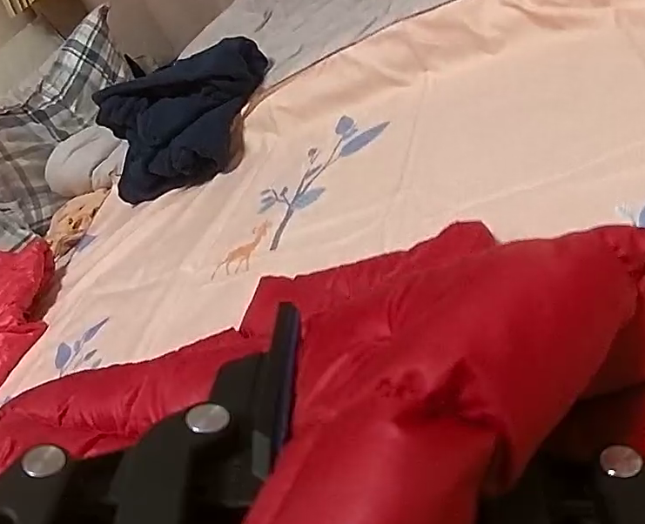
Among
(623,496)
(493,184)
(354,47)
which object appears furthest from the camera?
(354,47)

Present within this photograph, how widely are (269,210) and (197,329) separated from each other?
0.553 feet

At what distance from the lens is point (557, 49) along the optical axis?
1.563 feet

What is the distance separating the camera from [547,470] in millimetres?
76

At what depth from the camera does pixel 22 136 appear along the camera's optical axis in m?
1.041

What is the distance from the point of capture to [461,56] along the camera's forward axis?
1.862ft

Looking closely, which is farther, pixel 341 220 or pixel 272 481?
pixel 341 220

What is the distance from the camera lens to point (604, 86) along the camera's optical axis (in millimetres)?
392

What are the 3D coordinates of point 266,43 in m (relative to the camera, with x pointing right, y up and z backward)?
(-0.111, 0.426, -0.987)

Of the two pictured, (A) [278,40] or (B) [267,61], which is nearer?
(B) [267,61]

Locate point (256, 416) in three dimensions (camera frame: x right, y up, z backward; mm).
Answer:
(-11, -26, -85)

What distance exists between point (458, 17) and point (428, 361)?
22.74 inches

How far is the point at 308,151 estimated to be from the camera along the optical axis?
65.3 centimetres

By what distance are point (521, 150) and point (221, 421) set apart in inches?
15.19

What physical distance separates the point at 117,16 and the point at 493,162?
5.058 ft

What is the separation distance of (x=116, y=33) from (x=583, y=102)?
1.605 meters

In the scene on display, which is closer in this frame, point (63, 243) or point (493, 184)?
point (493, 184)

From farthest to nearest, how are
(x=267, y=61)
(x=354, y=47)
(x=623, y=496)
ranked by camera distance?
(x=267, y=61) → (x=354, y=47) → (x=623, y=496)

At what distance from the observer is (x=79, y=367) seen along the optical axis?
0.562m

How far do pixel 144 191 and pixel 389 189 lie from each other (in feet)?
1.639

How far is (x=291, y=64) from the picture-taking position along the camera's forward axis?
0.770 m

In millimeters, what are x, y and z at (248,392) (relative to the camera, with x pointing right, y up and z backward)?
(-13, -23, -91)

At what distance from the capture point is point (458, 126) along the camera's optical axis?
0.489 metres
